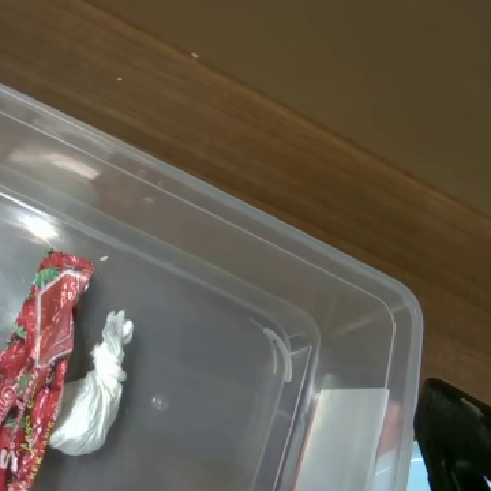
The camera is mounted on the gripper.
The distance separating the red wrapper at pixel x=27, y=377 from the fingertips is 7.0 inches.
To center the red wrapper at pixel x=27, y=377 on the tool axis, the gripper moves 3.8 inches left and 3.8 inches down.
